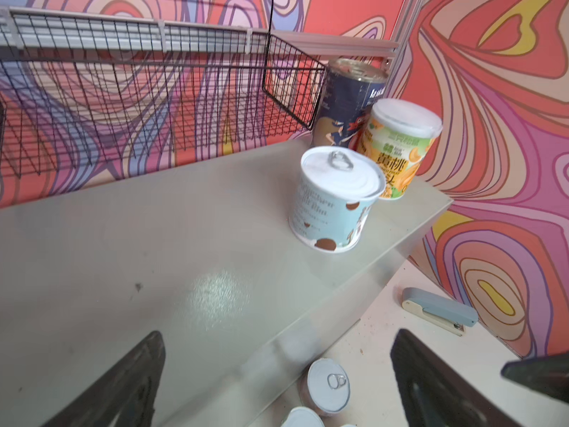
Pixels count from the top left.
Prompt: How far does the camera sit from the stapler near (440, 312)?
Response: ~568 mm

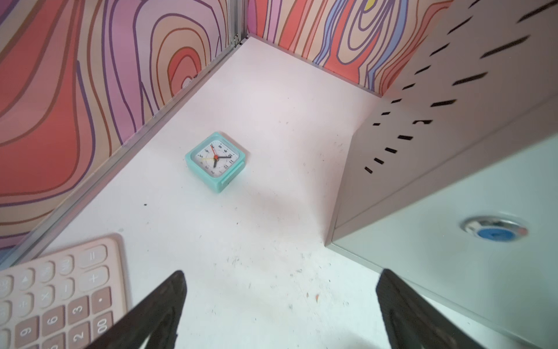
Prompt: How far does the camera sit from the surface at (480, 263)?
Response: ~156 mm

